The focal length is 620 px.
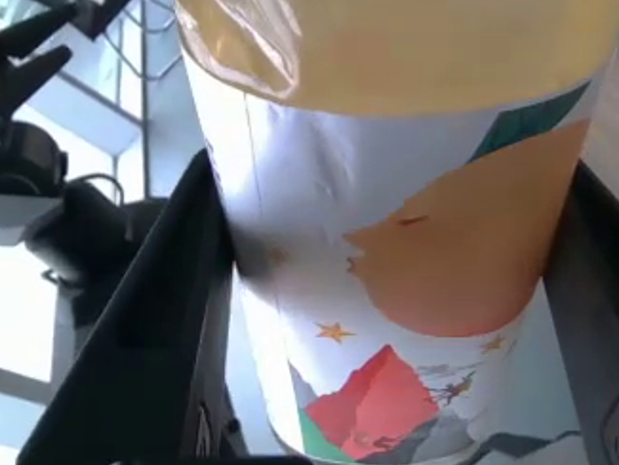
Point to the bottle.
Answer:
[406, 136]

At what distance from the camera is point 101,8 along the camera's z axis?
298.4cm

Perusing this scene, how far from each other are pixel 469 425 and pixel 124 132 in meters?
3.110

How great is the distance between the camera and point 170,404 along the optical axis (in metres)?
0.086

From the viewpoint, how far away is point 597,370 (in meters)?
0.098

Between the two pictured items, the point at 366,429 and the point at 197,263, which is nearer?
the point at 197,263

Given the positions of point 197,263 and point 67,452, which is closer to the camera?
point 67,452

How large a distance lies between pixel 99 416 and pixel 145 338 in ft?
0.049

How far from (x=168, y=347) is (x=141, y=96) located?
337.4 cm

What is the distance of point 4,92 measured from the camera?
0.502m

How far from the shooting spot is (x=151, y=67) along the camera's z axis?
3.438 meters

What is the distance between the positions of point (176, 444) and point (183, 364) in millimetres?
13

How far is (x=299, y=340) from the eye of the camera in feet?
0.400

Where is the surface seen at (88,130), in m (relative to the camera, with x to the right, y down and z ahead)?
(-1.066, -0.498, 3.004)

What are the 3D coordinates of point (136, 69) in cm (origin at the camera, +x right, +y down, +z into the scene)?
(-97.2, -92.2, 346.5)

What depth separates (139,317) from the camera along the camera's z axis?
9.8 cm

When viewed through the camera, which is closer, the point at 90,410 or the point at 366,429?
the point at 90,410

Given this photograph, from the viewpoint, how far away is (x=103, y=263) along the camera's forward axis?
593mm
